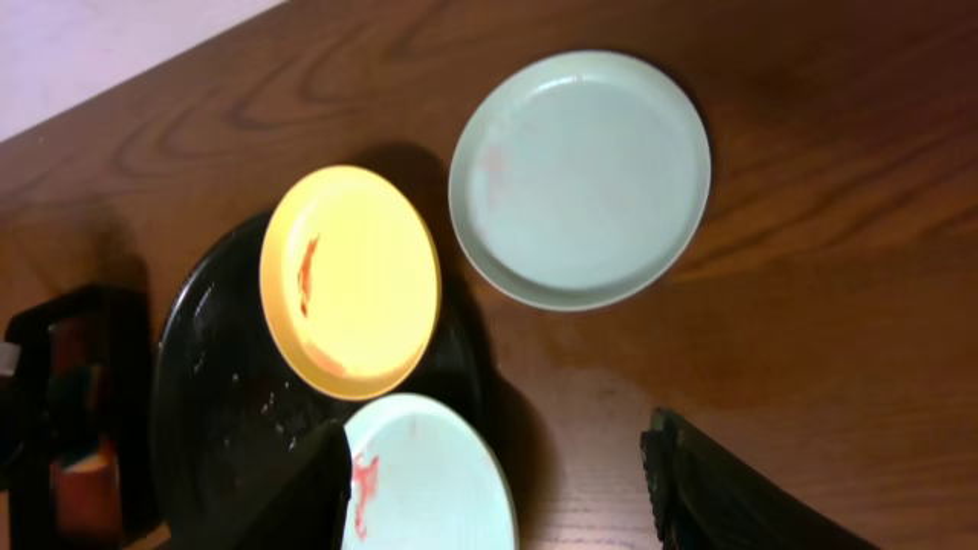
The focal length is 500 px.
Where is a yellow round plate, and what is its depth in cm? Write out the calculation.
Pixel: (352, 281)
Edge pixels: (349, 167), (349, 397)
Span in the image = 397 - 167 = 230 px
Real span ≈ 18.5 cm
Distance = focal length · real span / span in the image = 500 · 18.5 / 230 = 40.2 cm
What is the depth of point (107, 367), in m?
0.493
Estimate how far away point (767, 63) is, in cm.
32.4
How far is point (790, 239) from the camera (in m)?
0.309
